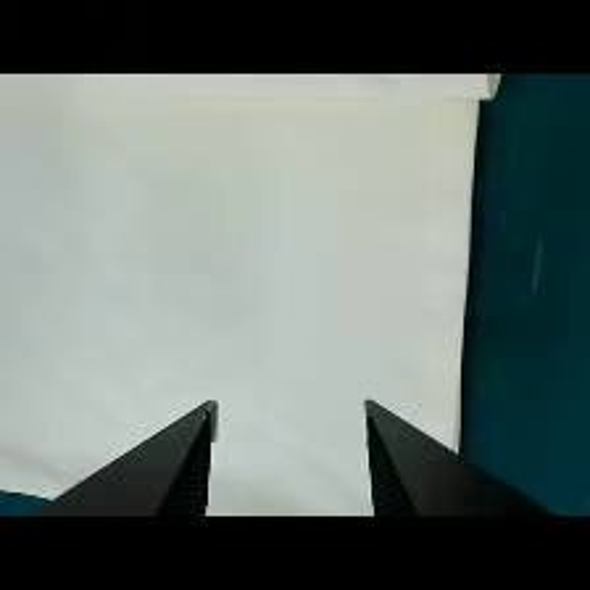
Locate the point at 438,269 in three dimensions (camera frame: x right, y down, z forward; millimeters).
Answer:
(85, -27, 280)

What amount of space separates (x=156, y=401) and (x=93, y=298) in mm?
68

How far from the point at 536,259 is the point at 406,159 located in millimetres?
72

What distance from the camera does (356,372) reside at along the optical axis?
0.304 metres

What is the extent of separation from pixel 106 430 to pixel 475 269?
0.223 m

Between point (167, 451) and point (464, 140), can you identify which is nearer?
point (167, 451)

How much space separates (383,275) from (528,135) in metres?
0.084

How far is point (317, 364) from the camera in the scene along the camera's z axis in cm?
30.9

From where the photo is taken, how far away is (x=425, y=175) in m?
0.270

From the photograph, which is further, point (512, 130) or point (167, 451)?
point (512, 130)

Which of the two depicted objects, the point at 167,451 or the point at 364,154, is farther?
the point at 364,154

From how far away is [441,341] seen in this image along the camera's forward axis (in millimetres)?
288

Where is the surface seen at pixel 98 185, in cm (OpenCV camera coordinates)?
(-8.2, -7.5, 31.7)

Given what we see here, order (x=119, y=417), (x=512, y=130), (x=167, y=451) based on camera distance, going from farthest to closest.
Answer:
(x=119, y=417)
(x=512, y=130)
(x=167, y=451)

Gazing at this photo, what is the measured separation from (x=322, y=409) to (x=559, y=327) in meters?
0.118

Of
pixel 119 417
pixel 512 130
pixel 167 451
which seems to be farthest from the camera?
pixel 119 417

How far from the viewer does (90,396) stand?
35.3 centimetres

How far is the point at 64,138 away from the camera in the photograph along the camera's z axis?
0.314 meters

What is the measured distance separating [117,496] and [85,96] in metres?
0.252

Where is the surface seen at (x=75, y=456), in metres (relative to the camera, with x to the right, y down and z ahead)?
(-0.110, 0.079, 0.368)

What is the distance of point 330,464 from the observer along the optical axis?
321 mm

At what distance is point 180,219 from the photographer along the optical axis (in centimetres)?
30.9

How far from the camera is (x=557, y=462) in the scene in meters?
0.289
